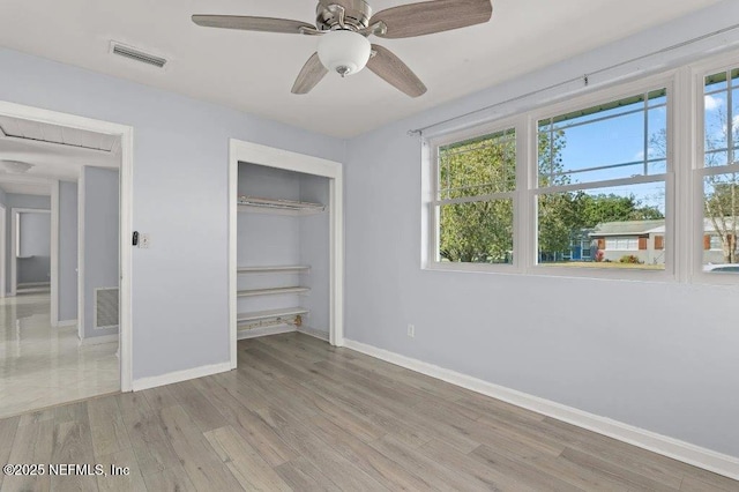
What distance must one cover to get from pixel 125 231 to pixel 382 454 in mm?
2615

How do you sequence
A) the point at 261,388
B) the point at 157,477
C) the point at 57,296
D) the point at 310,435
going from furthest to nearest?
1. the point at 57,296
2. the point at 261,388
3. the point at 310,435
4. the point at 157,477

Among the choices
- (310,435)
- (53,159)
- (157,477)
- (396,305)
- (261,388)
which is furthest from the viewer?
(53,159)

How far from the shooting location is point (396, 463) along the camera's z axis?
83.3 inches

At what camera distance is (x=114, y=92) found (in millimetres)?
3014

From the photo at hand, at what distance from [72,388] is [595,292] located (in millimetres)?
4153

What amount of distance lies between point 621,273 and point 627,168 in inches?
27.7

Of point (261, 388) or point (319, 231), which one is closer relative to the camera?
point (261, 388)

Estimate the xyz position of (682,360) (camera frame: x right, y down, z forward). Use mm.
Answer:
(1815, 665, 2156)

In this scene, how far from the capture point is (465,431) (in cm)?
248

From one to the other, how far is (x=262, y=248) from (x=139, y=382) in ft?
7.74

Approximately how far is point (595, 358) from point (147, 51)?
12.3 feet

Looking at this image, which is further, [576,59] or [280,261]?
[280,261]

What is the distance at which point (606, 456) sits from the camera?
2186 millimetres

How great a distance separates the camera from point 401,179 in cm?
390

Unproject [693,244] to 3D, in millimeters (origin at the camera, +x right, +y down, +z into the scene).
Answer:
(1882, -10, 2164)

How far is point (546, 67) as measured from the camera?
2.77m

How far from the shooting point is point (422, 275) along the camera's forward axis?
367 centimetres

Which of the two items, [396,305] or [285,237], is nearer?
[396,305]

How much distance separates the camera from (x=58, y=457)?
83.5 inches

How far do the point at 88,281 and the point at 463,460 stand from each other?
4850 millimetres

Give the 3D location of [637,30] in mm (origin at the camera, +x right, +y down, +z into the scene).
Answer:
(1667, -1337, 2312)

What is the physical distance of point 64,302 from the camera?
18.1ft
